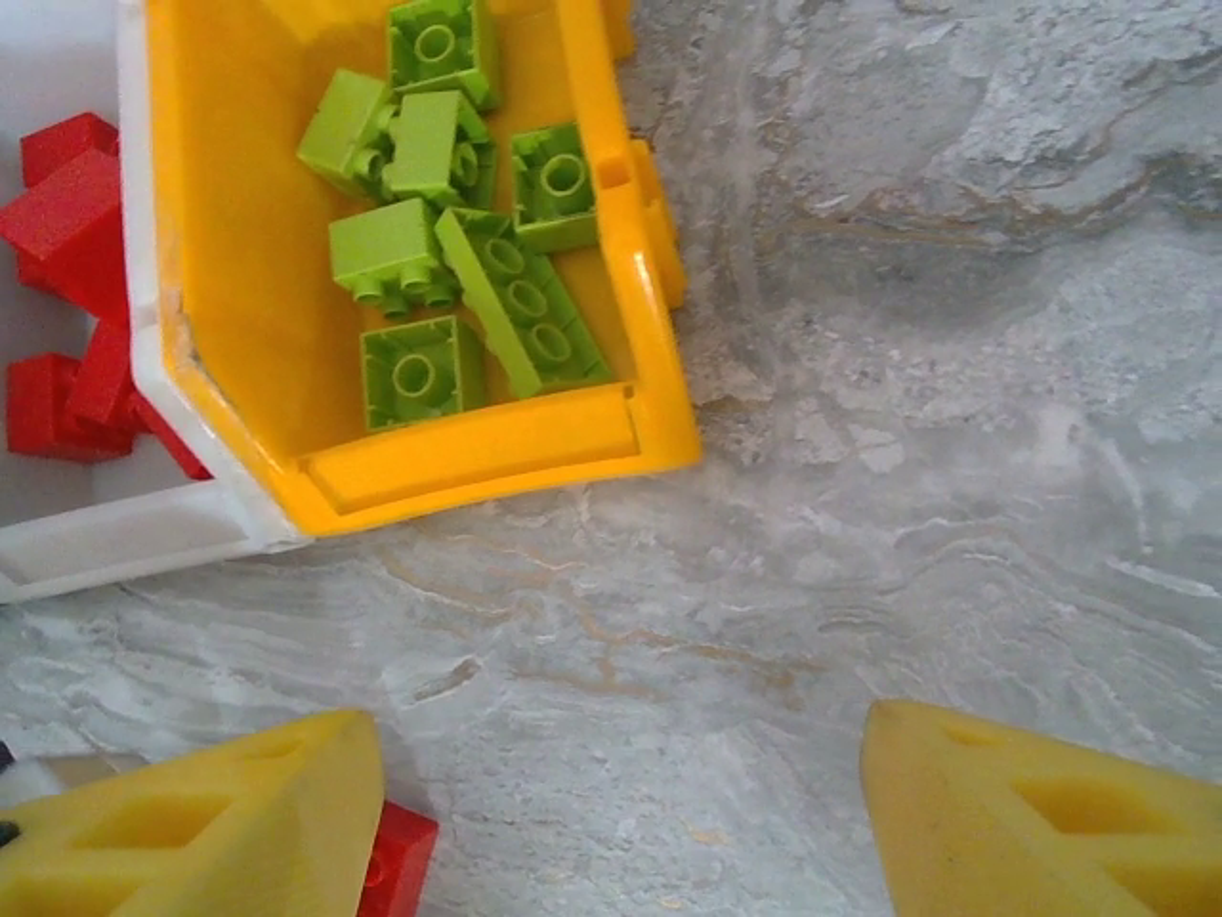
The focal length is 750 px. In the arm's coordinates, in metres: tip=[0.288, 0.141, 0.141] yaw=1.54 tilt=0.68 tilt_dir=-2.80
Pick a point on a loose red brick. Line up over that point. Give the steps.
Loose red brick: at (392, 860)
Where the gripper would land: (742, 658)
Error right in the image ≈ -0.099 m
Error up in the image ≈ -0.055 m
Image right, in the arm's axes = (cos(yaw), sin(yaw)) = (cos(1.54), sin(1.54)) = (0.031, 1.000)
Image up, in the arm's axes = (-sin(yaw), cos(yaw)) = (-1.000, 0.031)
Move = error right × image right + error up × image up = -0.099 × (0.031, 1.000) + (-0.055) × (-1.000, 0.031) = (0.052, -0.101) m
Target = tip + move = (0.288, 0.141) + (0.052, -0.101) = (0.340, 0.040) m
Length of the move = √(0.052² + (-0.101)²) = 0.114 m
Lined up already (within 0.02 m)? 0.114 ≥ 0.02, so no
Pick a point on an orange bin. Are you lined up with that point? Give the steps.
Orange bin: at (478, 449)
Where the gripper would land: (742, 658)
Error right in the image ≈ -0.063 m
Error up in the image ≈ 0.057 m
Image right, in the arm's axes = (cos(yaw), sin(yaw)) = (cos(1.54), sin(1.54)) = (0.031, 1.000)
Image up, in the arm's axes = (-sin(yaw), cos(yaw)) = (-1.000, 0.031)
Move = error right × image right + error up × image up = -0.063 × (0.031, 1.000) + 0.057 × (-1.000, 0.031) = (-0.059, -0.061) m
Target = tip + move = (0.288, 0.141) + (-0.059, -0.061) = (0.229, 0.080) m
Length of the move = √((-0.059)² + (-0.061)²) = 0.085 m
Lined up (within 0.02 m)? 0.085 ≥ 0.02, so no
